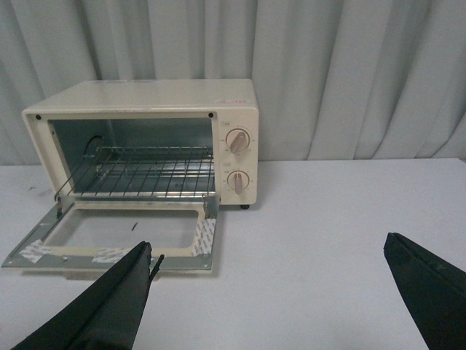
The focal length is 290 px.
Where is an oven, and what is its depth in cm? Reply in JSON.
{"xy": [143, 157], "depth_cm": 60.2}
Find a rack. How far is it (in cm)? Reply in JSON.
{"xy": [148, 173], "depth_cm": 57.1}
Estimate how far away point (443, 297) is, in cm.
7.6
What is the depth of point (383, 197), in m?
0.590
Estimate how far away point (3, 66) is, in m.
0.556
